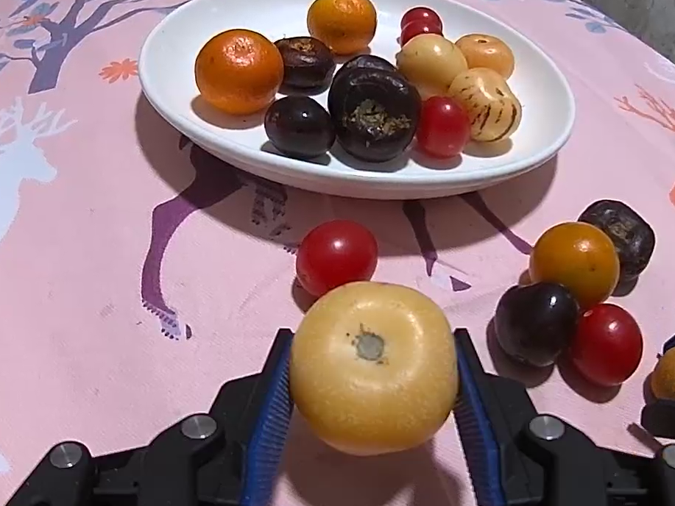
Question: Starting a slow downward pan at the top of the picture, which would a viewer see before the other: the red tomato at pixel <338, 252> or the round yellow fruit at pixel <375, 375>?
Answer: the red tomato

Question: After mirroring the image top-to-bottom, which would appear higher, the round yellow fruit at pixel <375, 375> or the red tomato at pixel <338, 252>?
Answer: the round yellow fruit

